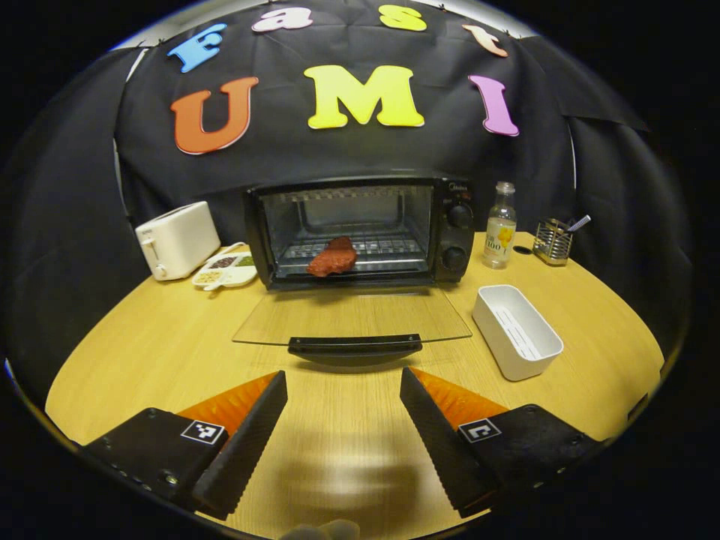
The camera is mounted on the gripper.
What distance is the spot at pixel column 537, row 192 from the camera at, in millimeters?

654 millimeters from the camera.

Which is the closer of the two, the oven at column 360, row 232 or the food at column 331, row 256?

I'd say the food.

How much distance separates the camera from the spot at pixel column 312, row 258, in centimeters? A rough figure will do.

Its depth is about 42 centimeters.

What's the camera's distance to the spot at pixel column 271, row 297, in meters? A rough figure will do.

0.39 meters.

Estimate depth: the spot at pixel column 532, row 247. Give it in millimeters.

About 529 millimeters from the camera.

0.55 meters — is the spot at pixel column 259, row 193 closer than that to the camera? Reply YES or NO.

YES

